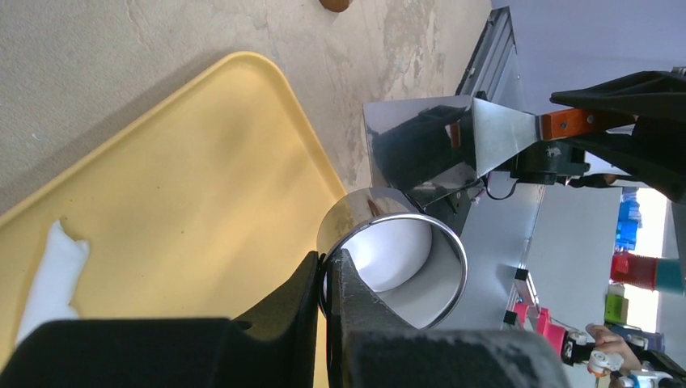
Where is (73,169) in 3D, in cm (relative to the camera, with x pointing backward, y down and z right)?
(-16.4, -1.3, -13.1)

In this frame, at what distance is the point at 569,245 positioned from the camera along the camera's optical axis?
241.9cm

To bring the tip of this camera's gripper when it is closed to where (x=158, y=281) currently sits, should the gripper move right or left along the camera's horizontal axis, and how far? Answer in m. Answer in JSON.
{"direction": "left", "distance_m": 0.102}

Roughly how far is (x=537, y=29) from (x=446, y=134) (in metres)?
0.519

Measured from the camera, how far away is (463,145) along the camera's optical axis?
274 mm

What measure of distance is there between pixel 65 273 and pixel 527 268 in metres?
0.956

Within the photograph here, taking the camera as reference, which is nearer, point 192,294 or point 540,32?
point 192,294

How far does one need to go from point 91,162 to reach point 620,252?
300.2 centimetres

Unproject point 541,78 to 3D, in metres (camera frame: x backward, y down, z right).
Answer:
(-0.702, -0.243, 0.394)

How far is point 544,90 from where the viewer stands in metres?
0.722

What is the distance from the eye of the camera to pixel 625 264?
2.297m

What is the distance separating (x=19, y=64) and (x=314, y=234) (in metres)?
0.206

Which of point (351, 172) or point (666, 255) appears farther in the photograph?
point (666, 255)

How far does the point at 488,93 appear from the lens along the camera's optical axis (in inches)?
22.82

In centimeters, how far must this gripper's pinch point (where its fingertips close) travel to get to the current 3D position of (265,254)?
12.4

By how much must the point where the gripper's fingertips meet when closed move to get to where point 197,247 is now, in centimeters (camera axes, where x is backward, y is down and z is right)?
(-6.8, 0.8, -8.6)

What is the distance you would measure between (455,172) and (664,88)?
175 millimetres

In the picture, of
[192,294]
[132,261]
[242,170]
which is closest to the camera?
[132,261]

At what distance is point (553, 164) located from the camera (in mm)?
429

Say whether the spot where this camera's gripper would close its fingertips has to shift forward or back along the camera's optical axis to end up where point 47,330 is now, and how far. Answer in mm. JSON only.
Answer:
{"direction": "back", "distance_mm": 115}

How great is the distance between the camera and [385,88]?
1.187 ft

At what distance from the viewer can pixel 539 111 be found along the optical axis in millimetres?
765

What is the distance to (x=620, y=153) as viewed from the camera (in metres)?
0.282

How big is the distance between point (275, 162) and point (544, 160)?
1.137 ft

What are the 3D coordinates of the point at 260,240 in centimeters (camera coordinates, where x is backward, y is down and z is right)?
(-25.3, 3.2, -6.4)

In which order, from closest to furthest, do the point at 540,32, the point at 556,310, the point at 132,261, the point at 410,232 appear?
the point at 410,232 < the point at 132,261 < the point at 540,32 < the point at 556,310

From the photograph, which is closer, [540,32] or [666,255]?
[540,32]
